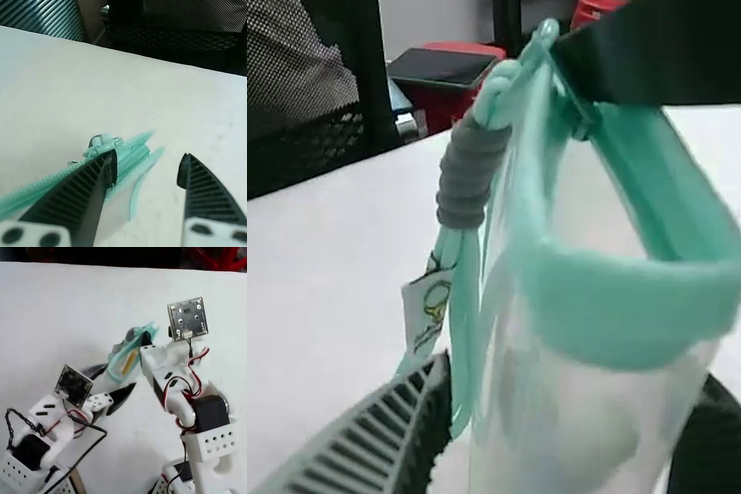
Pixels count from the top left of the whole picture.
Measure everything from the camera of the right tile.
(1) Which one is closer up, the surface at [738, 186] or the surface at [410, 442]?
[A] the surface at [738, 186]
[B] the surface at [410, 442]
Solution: B
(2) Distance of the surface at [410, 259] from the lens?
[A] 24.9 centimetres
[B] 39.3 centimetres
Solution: B
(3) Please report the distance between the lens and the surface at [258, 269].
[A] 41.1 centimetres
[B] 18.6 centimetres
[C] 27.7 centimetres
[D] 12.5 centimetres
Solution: A
